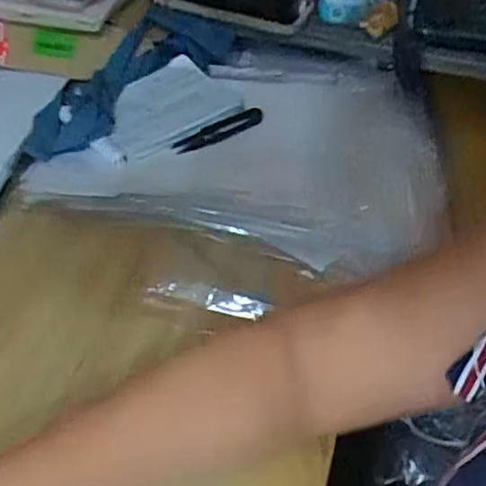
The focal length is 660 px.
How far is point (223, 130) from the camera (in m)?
0.652
